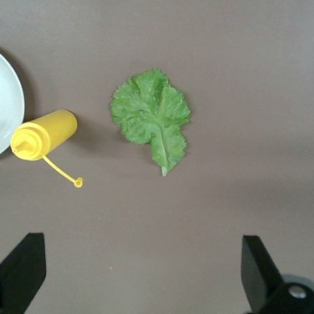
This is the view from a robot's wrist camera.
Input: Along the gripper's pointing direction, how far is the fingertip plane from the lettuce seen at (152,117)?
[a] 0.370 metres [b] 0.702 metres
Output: [a] 0.370 metres
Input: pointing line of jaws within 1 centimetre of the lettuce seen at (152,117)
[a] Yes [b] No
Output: [b] No
